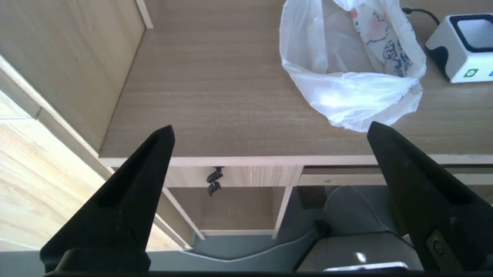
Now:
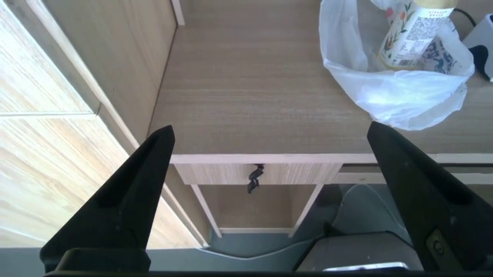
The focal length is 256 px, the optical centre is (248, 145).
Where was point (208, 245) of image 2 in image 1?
[191, 248]
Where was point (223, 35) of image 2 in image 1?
[190, 38]
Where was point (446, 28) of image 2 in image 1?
[404, 29]
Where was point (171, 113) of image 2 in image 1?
[130, 116]
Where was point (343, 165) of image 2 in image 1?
[304, 167]
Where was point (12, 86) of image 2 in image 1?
out of view
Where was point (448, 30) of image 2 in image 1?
[406, 30]
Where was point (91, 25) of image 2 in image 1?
[22, 30]
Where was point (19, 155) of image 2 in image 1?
out of view
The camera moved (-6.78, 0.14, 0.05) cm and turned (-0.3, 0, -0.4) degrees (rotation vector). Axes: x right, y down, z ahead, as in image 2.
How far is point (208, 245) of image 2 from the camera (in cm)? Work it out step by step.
Match in image 1: (191, 248)
Lens distortion: small
With the camera's turn undone = (191, 248) rotated by (0.3, 0, 0.4) degrees = (190, 246)
Disparity in x = 190 - 208 = -18 px
Pixels from centre = 190 - 248 = -58 px
Depth = (focal length * move right - pixels from centre * move ahead) / disparity = (256 * (-6.78) - (-58) * 0.05) / (-18) = (-1735.68 - (-2.9)) / (-18) = -1732.78 / (-18) = 96.3 cm
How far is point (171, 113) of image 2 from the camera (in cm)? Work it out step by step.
Match in image 1: (130, 116)
Lens distortion: small
With the camera's turn undone = (130, 116) rotated by (0.3, 0, 0.4) degrees = (130, 114)
Disparity in x = 130 - 171 = -41 px
Pixels from centre = 130 - 248 = -118 px
Depth = (focal length * move right - pixels from centre * move ahead) / disparity = (256 * (-6.78) - (-118) * 0.05) / (-41) = (-1735.68 - (-5.9)) / (-41) = -1729.78 / (-41) = 42.2 cm
